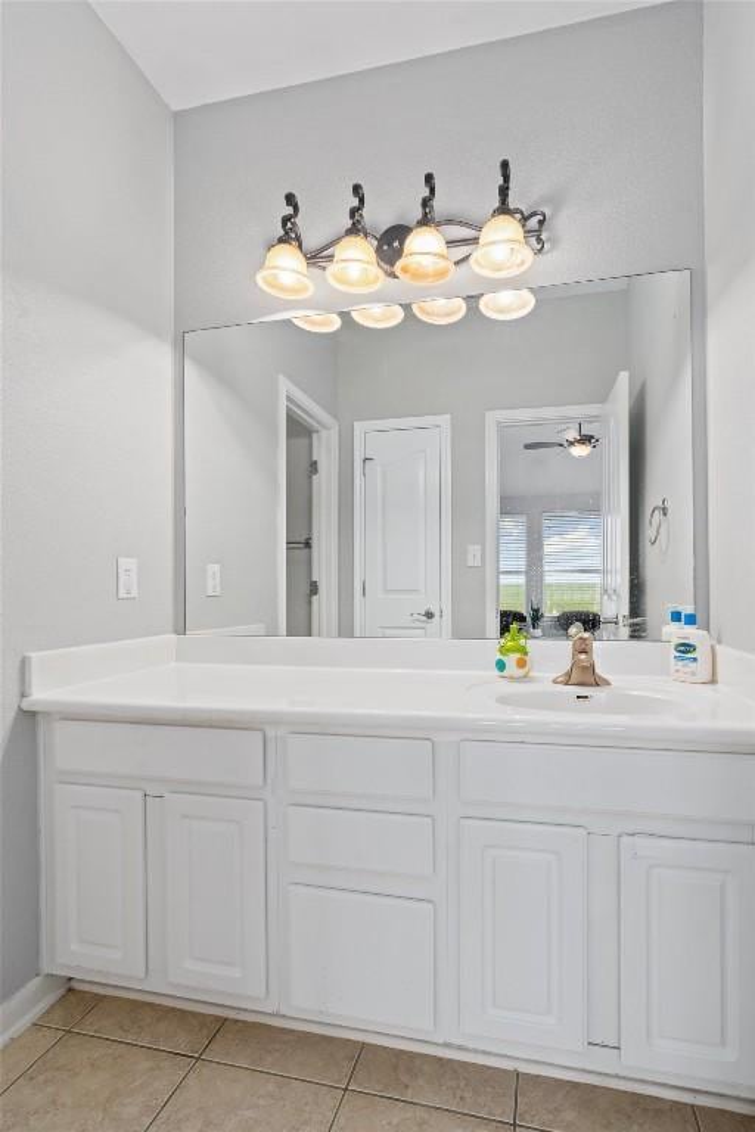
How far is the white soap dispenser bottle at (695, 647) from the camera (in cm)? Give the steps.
Edges: (691, 611), (693, 683)
Actual span ≈ 18.1 cm
Span in the image = sqrt((693 - 691)^2 + (683 - 611)^2) = 72 px
Focal length ≈ 680 px
Depth = focal length * actual span / span in the image = 680 * 18.1 / 72 = 170.9 cm
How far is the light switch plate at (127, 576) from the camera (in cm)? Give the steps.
Edges: (127, 557), (127, 600)
Actual span ≈ 12.7 cm
Span in the image = 600 - 557 = 43 px
Depth = focal length * actual span / span in the image = 680 * 12.7 / 43 = 200.8 cm
